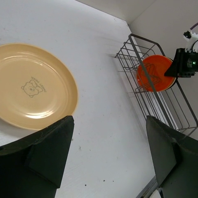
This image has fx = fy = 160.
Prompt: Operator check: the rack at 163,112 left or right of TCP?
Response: right

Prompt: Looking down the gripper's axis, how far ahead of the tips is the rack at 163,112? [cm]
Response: 20.8

